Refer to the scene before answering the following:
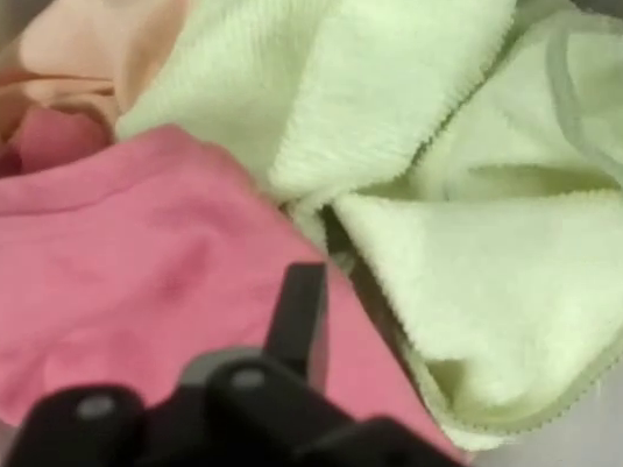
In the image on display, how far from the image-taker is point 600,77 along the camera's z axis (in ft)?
0.707

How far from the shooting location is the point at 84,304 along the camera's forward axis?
0.772ft

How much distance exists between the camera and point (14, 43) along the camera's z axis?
0.287m

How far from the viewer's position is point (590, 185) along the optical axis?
0.204 metres

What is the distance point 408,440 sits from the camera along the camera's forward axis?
0.314ft

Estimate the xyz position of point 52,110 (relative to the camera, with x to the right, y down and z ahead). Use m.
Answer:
(-0.082, -0.040, 0.280)

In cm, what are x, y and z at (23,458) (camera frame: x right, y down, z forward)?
(-3.2, 2.5, 10.3)

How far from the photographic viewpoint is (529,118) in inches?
7.79

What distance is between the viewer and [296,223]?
21.9 cm

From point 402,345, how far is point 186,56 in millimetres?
97

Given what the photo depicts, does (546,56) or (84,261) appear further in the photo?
(84,261)

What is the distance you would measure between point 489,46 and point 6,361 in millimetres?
157

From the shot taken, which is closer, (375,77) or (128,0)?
(375,77)

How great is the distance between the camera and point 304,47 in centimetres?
23.3

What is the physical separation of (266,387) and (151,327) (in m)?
0.124

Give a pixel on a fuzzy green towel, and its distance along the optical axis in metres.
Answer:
(395,46), 0.213 metres

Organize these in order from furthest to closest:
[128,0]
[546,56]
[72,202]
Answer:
[128,0], [72,202], [546,56]

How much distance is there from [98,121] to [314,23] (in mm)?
89
